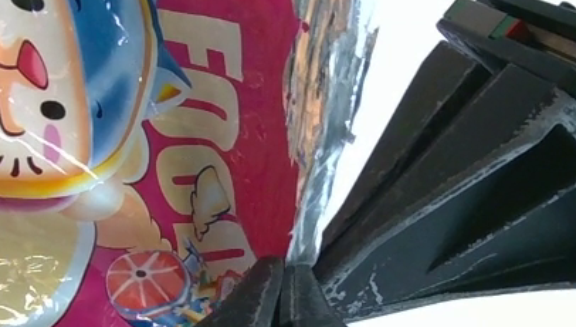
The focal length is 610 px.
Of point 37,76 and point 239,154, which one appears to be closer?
point 37,76

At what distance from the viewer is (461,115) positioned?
0.144m

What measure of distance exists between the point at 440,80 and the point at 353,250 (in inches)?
2.00

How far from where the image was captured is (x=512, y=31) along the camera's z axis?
14.8 cm

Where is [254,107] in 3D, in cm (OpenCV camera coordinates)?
(-0.8, -1.4, 15.9)

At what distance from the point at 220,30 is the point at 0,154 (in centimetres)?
5.9

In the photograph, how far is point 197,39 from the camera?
16.1 cm

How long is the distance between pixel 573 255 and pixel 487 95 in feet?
0.194

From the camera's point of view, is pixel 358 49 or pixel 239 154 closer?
pixel 358 49

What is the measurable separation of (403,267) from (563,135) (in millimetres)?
51

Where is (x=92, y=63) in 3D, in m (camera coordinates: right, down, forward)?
(-0.049, -0.025, 0.155)

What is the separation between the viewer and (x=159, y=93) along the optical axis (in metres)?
0.169

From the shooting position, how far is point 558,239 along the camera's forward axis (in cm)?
16.2

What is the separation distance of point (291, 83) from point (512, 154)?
0.053m

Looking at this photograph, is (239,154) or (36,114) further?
(239,154)

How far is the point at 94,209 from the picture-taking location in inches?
5.81

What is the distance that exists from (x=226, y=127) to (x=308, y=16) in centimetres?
4.3

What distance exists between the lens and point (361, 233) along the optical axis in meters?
0.149

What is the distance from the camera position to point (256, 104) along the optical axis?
158 millimetres

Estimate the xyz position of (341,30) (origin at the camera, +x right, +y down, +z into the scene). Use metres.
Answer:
(0.011, -0.027, 0.127)

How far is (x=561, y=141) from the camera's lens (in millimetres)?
141
